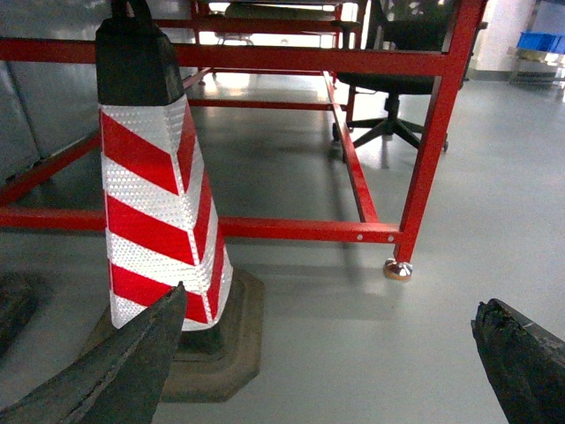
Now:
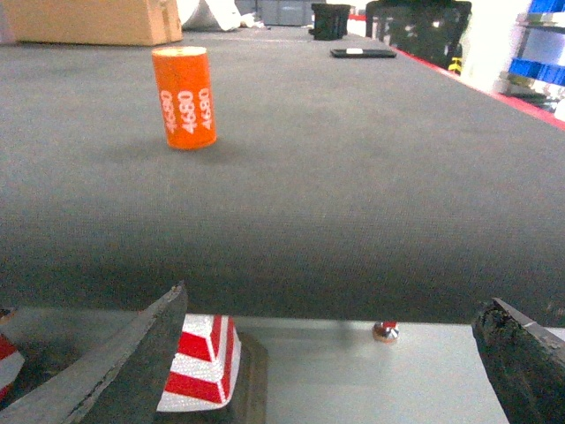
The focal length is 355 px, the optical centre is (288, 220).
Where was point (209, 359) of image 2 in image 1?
[192, 262]
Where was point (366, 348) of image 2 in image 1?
[376, 285]
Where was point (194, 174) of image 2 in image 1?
out of view
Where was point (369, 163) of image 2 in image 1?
out of view
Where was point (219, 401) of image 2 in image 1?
[204, 320]
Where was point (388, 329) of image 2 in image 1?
[401, 265]
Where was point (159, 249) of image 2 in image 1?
out of view
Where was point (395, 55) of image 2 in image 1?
out of view
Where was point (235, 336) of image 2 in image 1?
[225, 255]
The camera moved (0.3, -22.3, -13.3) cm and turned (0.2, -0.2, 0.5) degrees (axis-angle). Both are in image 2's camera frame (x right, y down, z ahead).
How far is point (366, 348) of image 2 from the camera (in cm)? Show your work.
In image 1: (376, 285)
Lens distortion: small
With the camera's turn undone = (376, 285) rotated by (-0.2, 0.2, -0.5) degrees = (378, 286)
Disparity in y = 286 - 348 = -62 px
Pixels from centre = 286 - 220 = 66 px
Depth = (focal length * move down - pixels from centre * move ahead) / disparity = (355 * (-22.3) - 66 * (-13.3)) / (-62) = (-7916.5 - (-877.8)) / (-62) = -7038.7 / (-62) = 113.5 cm
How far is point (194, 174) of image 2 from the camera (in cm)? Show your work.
In image 1: out of view, so can't triangulate
Depth: about 28.1 cm
